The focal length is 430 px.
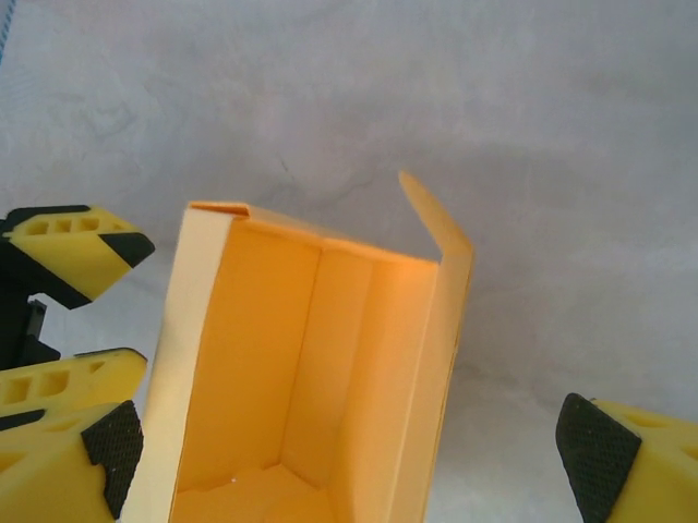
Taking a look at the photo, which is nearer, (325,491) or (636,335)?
(636,335)

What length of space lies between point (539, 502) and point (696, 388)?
0.277ft

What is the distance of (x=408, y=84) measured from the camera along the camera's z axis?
255mm

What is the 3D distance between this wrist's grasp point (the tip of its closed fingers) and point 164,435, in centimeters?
11.6

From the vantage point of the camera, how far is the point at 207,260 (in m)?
0.172

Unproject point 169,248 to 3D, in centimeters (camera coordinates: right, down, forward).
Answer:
(-14.2, -1.1, 34.8)

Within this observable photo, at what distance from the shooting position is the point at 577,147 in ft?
0.677

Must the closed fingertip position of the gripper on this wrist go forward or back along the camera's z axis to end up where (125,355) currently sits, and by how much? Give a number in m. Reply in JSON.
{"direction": "forward", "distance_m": 0.083}

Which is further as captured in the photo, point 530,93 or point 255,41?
point 255,41

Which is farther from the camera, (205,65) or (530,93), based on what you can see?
(205,65)

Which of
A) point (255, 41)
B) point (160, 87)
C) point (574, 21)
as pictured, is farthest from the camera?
point (160, 87)

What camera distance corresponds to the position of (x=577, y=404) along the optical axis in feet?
0.282

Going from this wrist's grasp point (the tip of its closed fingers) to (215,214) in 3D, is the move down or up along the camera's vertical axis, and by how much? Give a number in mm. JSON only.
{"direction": "up", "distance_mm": 55}

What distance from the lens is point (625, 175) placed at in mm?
195

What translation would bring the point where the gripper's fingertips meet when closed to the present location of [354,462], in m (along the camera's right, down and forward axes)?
(0.004, 0.066, 0.124)

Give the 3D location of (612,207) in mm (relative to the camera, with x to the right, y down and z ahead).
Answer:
(124, -26, 196)

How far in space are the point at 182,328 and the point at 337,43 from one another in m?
0.215

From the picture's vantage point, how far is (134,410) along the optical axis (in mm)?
91

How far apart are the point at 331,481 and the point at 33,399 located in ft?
0.525

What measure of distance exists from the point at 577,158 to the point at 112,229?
0.236 meters

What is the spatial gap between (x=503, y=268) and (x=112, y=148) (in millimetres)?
371

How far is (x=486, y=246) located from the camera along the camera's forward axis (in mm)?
223

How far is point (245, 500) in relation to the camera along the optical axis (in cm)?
22.9

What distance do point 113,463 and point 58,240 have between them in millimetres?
169

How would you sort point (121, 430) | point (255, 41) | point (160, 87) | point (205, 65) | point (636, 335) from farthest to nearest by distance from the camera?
1. point (160, 87)
2. point (205, 65)
3. point (255, 41)
4. point (636, 335)
5. point (121, 430)

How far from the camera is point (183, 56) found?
0.365 meters

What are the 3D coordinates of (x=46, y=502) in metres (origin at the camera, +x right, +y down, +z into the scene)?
(-0.046, 0.037, 0.066)
